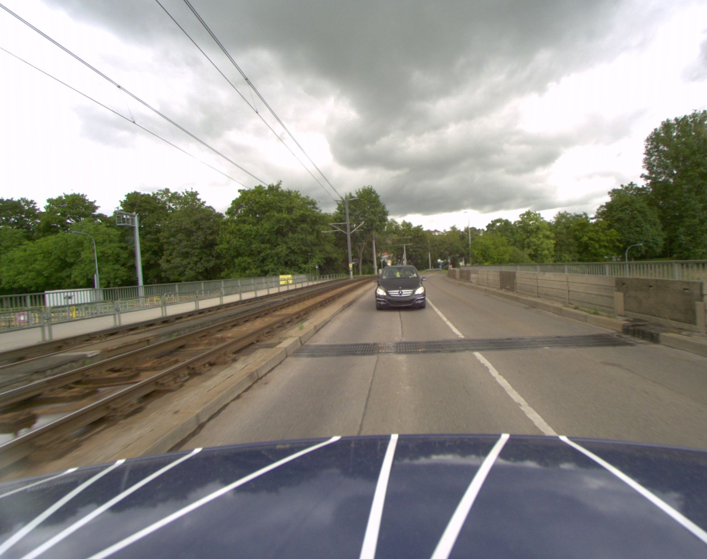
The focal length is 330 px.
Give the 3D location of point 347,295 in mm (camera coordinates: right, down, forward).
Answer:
(-183, 914, 18732)

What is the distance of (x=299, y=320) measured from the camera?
10153 mm

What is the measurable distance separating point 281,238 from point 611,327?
43397 millimetres

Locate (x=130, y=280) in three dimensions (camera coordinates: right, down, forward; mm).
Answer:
(-38710, 68, 63869)

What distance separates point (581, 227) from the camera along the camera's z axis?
2727 inches

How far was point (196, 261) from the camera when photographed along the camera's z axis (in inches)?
2098

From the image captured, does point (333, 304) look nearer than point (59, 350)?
No

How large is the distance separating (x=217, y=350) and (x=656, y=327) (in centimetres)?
884

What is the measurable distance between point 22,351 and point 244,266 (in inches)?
1495

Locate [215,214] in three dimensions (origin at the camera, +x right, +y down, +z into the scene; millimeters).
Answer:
(-22320, -10860, 57657)

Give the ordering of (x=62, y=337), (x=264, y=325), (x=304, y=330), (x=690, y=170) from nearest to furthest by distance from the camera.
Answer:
(x=304, y=330)
(x=264, y=325)
(x=62, y=337)
(x=690, y=170)

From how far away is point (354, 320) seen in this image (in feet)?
34.4

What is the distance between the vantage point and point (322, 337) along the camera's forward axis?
8042mm

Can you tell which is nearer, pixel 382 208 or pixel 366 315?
pixel 366 315

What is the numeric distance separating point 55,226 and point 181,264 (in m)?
34.5

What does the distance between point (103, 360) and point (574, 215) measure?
88964 mm

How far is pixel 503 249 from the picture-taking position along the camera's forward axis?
49427 mm

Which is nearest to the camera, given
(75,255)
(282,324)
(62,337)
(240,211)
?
(282,324)

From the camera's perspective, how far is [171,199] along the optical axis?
215ft

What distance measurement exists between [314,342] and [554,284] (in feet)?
25.0

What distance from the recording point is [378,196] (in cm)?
6125

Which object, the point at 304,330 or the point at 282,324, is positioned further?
the point at 282,324

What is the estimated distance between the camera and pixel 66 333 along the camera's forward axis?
39.7 feet
